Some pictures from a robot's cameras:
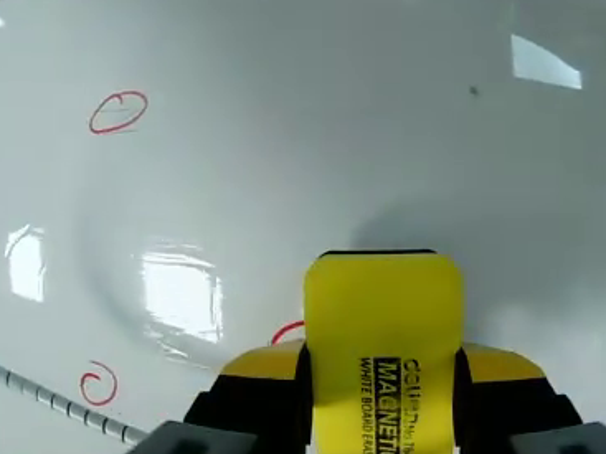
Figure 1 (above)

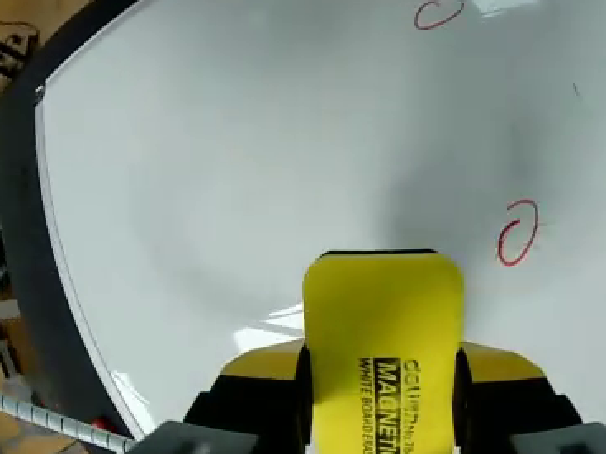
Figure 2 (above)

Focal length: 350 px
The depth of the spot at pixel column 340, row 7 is 21 cm.
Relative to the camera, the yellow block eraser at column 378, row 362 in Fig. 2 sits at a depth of 9 cm.
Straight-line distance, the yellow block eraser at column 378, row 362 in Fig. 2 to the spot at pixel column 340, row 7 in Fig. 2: 22 cm.
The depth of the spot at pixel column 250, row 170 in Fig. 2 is 22 cm.
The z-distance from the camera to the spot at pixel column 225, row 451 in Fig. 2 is 6 cm.
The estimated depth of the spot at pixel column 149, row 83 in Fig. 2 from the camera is 24 cm.
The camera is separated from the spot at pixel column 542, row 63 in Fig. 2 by 18 cm.
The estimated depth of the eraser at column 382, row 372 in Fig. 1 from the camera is 9 cm.
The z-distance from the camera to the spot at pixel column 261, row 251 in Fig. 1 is 16 cm.
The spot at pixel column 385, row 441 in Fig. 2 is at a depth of 9 cm.
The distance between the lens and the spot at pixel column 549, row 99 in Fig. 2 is 18 cm.
